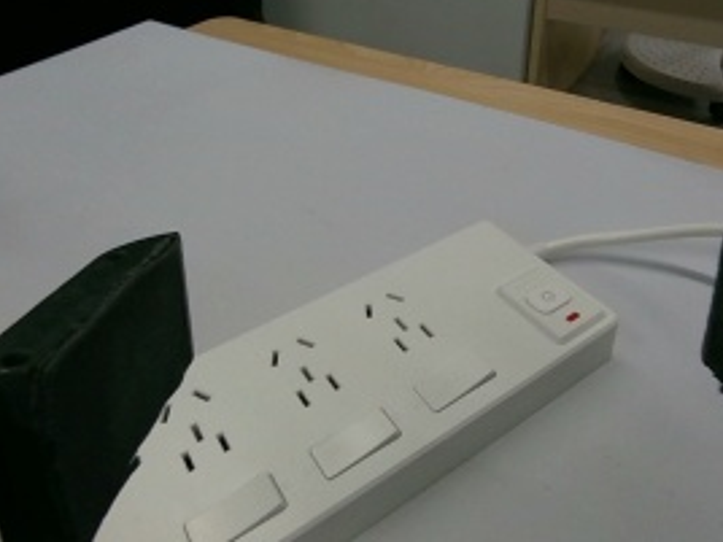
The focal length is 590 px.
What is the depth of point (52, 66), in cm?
53.7
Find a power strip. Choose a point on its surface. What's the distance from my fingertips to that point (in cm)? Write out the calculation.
Where the fingertips would meet: at (439, 252), depth ≈ 11.2 cm
Power strip: at (341, 405), depth ≈ 21.1 cm
Ahead = object depth - fingertip depth = 21.1 - 11.2 = 9.9 cm
Right of the fingertips ≈ -2.7 cm
Down from the fingertips ≈ 6.1 cm
Distance = √(ahead² + right² + down²) = √(9.9² + (-2.7)² + 6.1²) = 11.9 cm
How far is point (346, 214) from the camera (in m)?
0.343
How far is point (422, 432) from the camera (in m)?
0.202
